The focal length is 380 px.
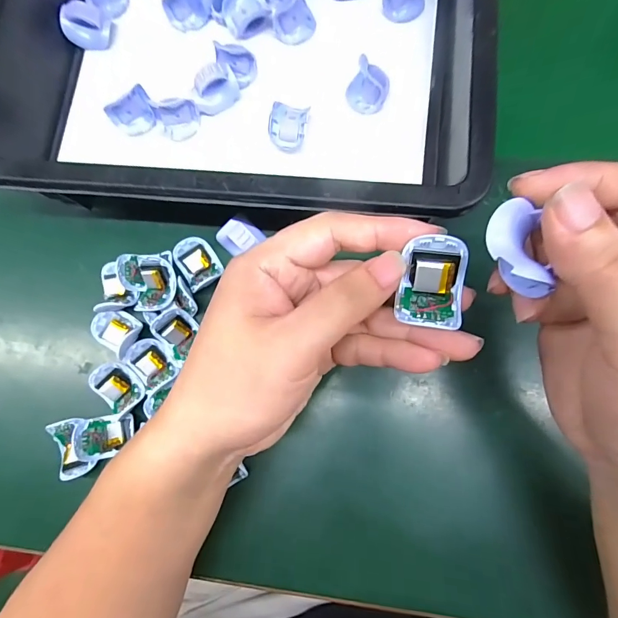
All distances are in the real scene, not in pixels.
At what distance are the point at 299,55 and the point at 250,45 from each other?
44 millimetres

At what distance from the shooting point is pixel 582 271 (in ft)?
0.444

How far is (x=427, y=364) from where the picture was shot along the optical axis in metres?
0.170

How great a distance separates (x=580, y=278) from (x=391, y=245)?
0.076 meters

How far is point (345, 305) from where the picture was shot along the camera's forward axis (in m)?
0.166

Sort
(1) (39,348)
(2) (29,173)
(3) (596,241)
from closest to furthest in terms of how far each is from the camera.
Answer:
1. (3) (596,241)
2. (2) (29,173)
3. (1) (39,348)

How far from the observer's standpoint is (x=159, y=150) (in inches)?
15.43

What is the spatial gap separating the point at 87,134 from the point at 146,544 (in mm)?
361

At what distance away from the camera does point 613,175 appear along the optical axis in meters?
0.149

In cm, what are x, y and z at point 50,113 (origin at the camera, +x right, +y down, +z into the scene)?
(-23.9, -18.1, 35.4)

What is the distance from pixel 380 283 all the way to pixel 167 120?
0.833 ft

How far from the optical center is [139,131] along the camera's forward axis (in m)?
0.329

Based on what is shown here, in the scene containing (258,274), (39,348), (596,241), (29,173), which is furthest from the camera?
(39,348)

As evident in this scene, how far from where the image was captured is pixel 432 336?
17.5 cm

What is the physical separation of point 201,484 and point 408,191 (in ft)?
0.652

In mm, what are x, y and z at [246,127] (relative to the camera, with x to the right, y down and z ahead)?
(-60, -175, 369)

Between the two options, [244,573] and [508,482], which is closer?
[244,573]

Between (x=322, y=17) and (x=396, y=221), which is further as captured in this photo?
(x=322, y=17)

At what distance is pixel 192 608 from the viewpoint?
1.392ft

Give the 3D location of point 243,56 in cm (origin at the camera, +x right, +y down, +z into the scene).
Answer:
(-5.5, -21.1, 31.9)

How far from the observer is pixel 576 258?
0.444ft

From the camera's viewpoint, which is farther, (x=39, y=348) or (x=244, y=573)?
(x=39, y=348)

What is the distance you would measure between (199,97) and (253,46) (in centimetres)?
7.2
